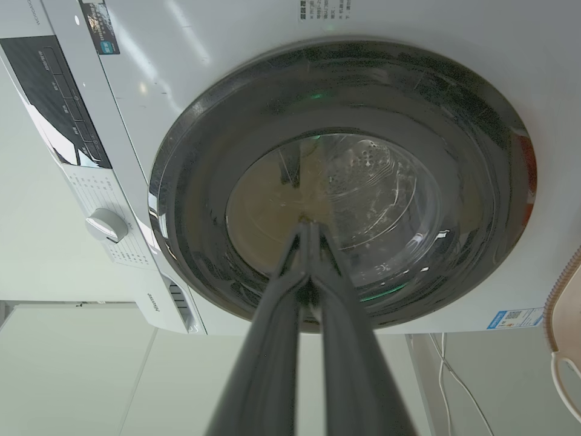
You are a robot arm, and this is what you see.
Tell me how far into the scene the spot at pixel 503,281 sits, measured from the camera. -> 0.519 m.
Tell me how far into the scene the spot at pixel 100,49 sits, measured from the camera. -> 0.311 m.
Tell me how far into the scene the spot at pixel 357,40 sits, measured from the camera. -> 0.248 m.
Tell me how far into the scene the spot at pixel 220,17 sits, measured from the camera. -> 0.282 m.
